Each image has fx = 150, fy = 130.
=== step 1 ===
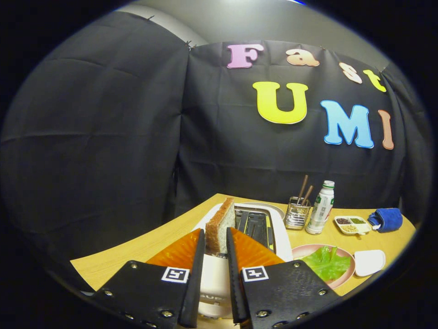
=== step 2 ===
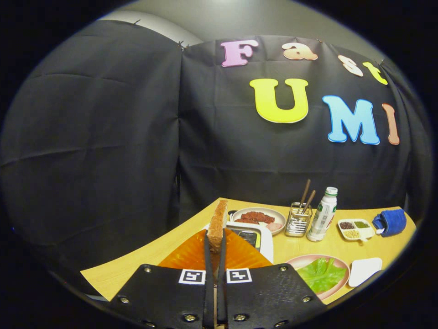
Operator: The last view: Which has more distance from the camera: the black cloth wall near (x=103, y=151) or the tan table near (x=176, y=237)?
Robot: I think the black cloth wall.
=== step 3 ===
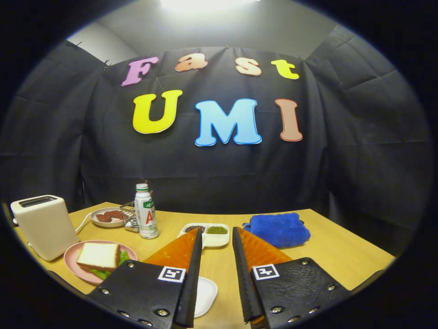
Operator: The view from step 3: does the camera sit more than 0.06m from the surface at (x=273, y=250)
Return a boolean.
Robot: true
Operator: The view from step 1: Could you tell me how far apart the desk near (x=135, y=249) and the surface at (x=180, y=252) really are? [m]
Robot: Around 0.327m.
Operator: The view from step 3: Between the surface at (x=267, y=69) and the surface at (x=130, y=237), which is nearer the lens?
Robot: The surface at (x=130, y=237) is nearer the lens.
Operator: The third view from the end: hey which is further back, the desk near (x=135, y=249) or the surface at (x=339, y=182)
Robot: The surface at (x=339, y=182), it's more distant.
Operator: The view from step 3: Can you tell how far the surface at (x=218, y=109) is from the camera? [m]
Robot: I'd estimate 0.779m.
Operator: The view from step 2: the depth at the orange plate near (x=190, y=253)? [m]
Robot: That's 0.087m.
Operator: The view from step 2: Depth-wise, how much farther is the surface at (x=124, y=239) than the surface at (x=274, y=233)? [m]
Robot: It's 0.156m farther away.
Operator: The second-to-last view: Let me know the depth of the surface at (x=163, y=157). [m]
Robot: I'd say 0.843m.
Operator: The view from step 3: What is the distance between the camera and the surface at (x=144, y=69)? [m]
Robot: The surface at (x=144, y=69) sits about 0.806m away.
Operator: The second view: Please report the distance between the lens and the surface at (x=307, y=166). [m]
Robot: 0.674m, roughly.
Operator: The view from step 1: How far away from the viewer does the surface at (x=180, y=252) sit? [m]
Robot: I'd say 0.087m.
